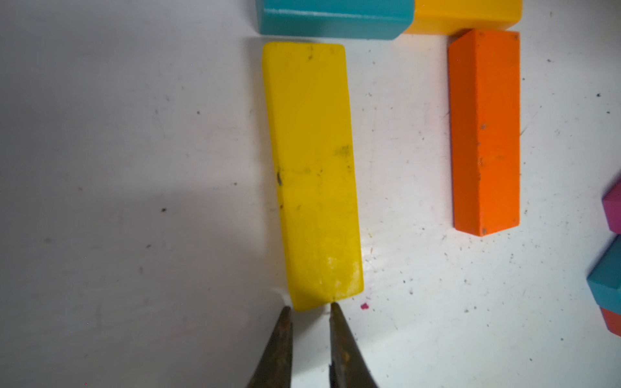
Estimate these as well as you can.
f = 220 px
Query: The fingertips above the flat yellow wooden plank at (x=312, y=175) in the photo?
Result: no
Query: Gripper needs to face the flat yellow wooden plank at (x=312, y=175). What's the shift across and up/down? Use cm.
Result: right: 0.1 centimetres, up: 5.7 centimetres
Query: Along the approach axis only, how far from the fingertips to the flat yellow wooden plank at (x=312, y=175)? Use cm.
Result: approx. 1.1 centimetres
